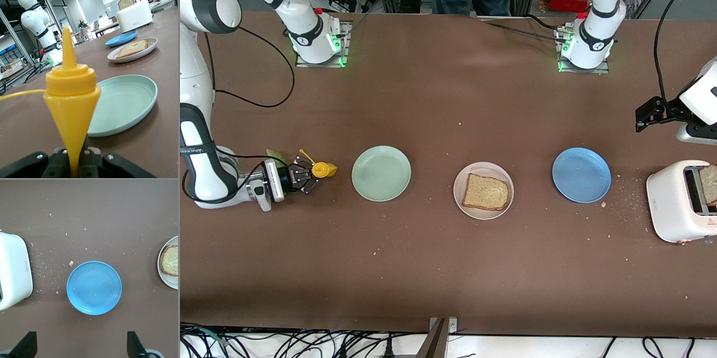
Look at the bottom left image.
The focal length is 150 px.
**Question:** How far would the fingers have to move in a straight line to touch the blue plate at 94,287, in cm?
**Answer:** approx. 40.6 cm

